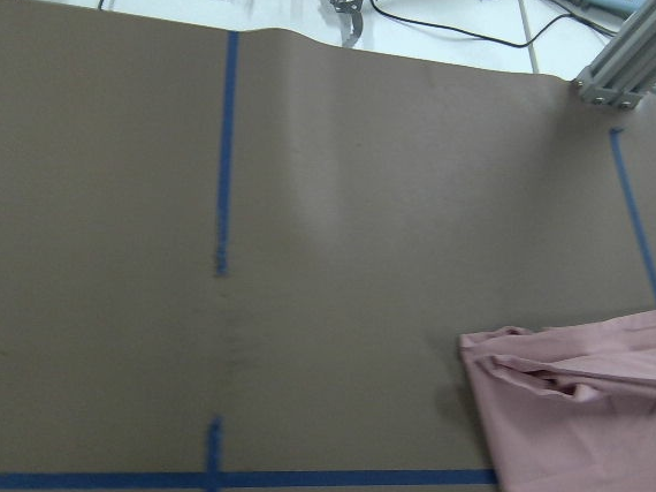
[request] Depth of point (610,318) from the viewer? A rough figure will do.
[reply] about 47 cm
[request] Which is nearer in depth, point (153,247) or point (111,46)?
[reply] point (153,247)
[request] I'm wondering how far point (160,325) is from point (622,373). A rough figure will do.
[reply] about 38 cm
